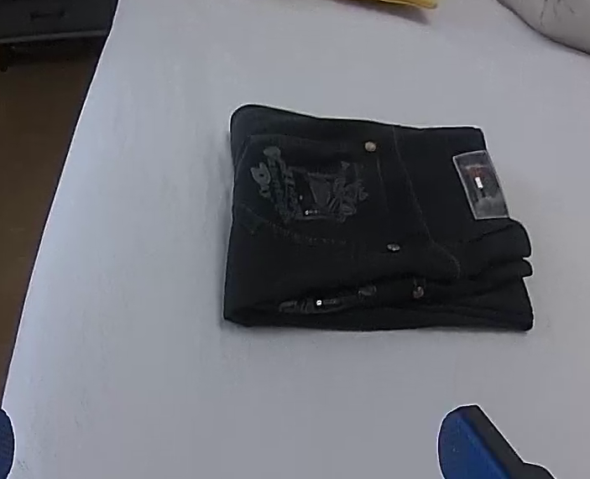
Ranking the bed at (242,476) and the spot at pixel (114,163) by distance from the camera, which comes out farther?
That's the spot at pixel (114,163).
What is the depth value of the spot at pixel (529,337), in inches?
Roughly 15 inches from the viewpoint.
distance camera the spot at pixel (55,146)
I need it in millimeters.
About 1343 millimeters from the camera.
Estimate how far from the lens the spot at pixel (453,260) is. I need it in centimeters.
Approximately 39 centimeters.
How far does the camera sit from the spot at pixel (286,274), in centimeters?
Approximately 36 centimeters.
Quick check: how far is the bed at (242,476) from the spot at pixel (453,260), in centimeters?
They're about 22 centimeters apart.
